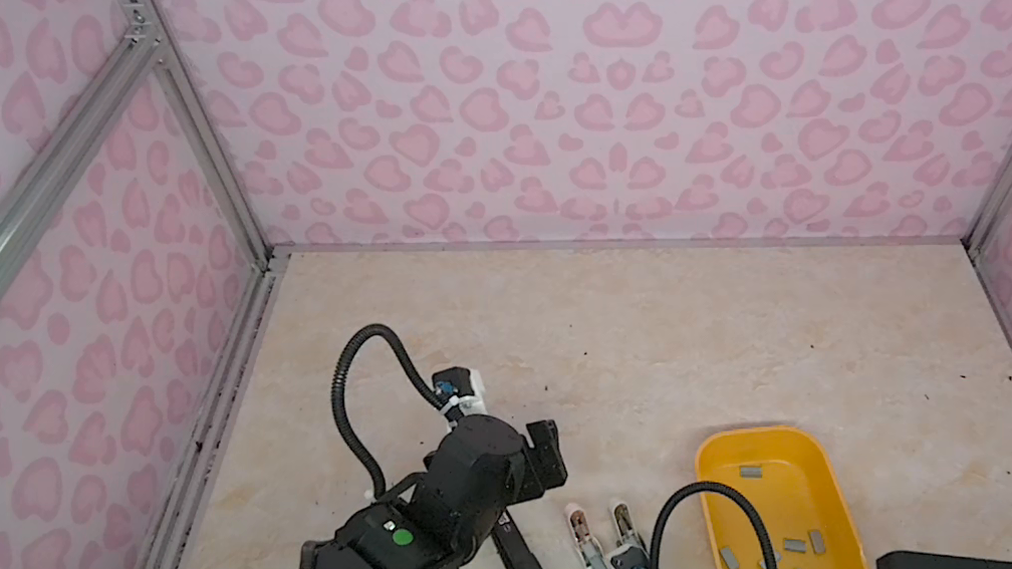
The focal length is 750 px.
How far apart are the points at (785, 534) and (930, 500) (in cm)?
19.8
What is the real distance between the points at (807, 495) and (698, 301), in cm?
34.5
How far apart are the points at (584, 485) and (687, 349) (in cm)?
26.3
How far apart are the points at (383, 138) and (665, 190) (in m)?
0.438
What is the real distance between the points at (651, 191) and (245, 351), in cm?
66.9
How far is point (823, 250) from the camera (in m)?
1.240
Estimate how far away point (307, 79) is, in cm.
103.8
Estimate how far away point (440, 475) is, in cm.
60.6
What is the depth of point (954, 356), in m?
1.096
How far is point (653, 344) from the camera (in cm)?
111.0
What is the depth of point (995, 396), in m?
1.050
